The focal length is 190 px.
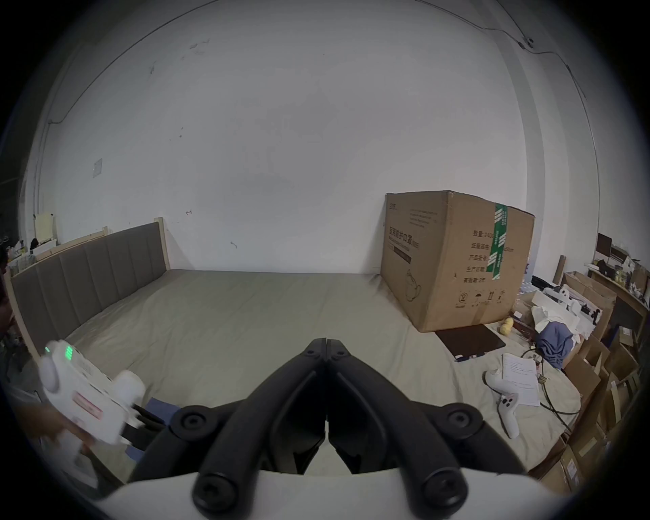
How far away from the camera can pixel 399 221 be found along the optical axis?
0.88 meters

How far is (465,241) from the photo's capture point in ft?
1.68

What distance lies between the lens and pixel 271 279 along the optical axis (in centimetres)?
104.5

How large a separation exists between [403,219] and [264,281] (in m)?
0.77

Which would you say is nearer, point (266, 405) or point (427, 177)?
point (266, 405)

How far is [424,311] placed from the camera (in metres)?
0.61

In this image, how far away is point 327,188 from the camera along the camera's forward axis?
104.2 cm

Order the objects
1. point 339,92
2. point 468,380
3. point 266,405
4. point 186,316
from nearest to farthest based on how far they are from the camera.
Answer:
point 266,405 < point 468,380 < point 186,316 < point 339,92

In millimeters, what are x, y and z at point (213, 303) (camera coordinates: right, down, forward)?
(-491, 189, 749)

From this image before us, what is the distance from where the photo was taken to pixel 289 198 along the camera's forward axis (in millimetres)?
1054

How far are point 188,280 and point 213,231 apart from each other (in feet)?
1.12

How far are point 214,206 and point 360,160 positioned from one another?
3.026 feet

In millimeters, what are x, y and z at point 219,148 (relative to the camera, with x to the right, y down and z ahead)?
(-643, -683, 939)

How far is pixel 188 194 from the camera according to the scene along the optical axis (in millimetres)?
1011

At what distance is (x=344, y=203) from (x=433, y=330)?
800 mm

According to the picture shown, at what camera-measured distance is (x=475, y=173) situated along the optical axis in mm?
985

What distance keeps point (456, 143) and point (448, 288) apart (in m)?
1.05

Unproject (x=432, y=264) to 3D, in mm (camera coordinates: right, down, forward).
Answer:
(358, 15, 575)

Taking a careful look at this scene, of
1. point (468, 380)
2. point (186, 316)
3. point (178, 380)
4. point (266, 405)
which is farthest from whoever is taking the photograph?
point (186, 316)

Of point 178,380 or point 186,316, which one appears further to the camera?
point 186,316

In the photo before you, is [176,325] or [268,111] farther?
[268,111]

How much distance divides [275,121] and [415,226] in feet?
3.13

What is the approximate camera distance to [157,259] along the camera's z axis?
99.4 centimetres
